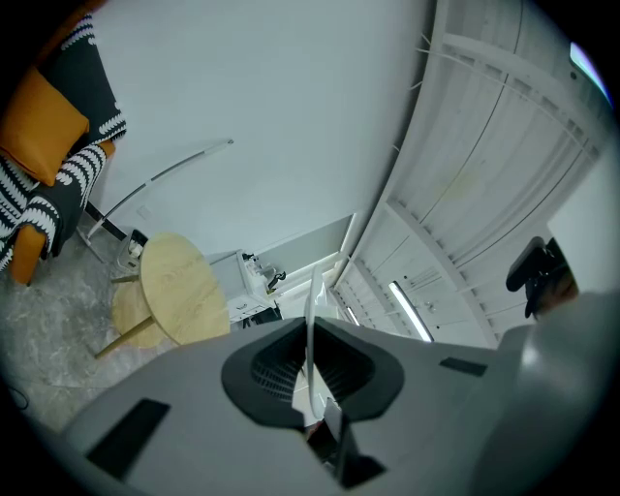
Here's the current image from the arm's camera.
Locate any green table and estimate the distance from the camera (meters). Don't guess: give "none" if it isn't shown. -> none
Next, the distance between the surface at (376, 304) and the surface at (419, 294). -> 1.57 m
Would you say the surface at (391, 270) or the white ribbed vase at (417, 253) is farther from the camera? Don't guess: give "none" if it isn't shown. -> none
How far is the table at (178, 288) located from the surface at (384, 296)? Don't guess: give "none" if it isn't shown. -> 3.46 m
